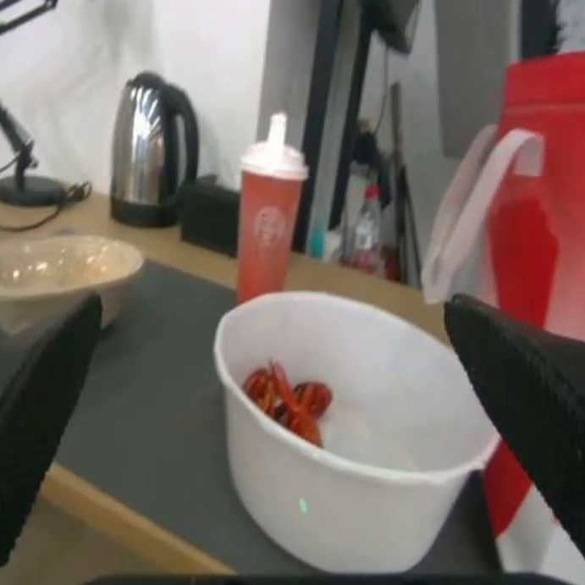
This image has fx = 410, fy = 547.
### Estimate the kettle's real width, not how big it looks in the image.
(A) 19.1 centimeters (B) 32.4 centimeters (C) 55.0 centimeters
A

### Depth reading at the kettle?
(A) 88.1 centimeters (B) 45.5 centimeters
A

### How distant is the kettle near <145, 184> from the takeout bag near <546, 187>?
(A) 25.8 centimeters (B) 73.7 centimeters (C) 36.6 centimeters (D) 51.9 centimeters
B

